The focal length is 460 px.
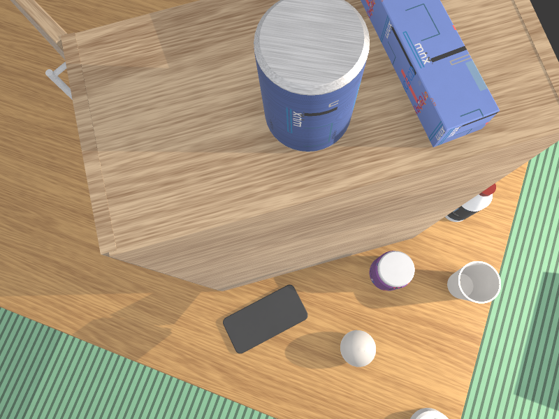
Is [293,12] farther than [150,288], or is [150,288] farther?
[150,288]

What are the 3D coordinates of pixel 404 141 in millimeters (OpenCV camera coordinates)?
(105, -58, 386)

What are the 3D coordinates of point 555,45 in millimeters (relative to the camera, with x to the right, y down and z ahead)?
(431, -257, 714)

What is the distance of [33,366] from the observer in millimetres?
1807

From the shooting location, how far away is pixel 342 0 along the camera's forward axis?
295 millimetres

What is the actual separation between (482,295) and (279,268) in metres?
0.389

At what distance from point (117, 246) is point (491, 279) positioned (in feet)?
2.325

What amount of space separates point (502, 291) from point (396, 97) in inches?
65.41

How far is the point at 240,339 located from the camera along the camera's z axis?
2.951 feet

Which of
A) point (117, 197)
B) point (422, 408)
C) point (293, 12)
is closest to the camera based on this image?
point (293, 12)

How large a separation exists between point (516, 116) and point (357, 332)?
0.562 metres

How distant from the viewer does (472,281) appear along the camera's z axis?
2.984 ft

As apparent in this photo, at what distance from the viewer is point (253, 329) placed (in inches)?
35.52

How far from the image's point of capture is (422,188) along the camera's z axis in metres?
0.455

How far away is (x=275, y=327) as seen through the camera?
2.958ft

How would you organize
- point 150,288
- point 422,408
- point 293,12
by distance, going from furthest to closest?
point 150,288 > point 422,408 > point 293,12

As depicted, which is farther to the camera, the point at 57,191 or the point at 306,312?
the point at 57,191

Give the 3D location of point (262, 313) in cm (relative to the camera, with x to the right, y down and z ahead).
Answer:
(-3.4, 20.8, 90.9)

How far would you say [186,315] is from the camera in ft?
3.025

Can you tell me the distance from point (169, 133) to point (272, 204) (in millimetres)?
110

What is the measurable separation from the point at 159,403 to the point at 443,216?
1.461m

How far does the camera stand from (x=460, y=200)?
1.976 ft
